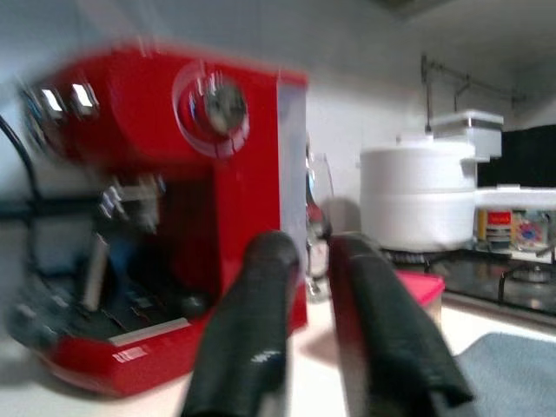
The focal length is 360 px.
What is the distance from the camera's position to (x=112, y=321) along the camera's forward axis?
0.31 m

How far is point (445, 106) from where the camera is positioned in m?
1.05

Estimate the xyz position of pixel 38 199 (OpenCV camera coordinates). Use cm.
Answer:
(-24.5, -1.1, 34.9)

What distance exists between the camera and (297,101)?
1.196 feet

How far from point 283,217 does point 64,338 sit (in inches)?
8.43

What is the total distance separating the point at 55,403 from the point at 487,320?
419 mm

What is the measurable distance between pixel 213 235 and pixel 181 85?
0.421 ft

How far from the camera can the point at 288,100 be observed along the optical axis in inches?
13.98

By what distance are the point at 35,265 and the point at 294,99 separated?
1.044ft

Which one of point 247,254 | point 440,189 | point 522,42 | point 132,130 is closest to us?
point 247,254

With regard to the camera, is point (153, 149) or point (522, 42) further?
point (522, 42)

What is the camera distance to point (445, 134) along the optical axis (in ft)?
3.05

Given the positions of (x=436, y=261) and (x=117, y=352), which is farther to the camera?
(x=436, y=261)

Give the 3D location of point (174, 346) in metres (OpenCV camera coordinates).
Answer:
(-0.089, 0.112, 0.287)

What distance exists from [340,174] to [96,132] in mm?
587

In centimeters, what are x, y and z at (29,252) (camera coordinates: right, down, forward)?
(-25.9, 4.3, 35.6)

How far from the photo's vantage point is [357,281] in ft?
0.24

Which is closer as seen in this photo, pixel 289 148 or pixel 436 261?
pixel 289 148

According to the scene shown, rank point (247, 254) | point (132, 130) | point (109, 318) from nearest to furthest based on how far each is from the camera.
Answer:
1. point (247, 254)
2. point (132, 130)
3. point (109, 318)

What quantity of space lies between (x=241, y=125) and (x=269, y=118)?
1.63 inches

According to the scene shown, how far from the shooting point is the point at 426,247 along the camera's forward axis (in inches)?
22.30

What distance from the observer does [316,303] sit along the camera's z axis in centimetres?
45.0

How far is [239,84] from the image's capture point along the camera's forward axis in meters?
0.31
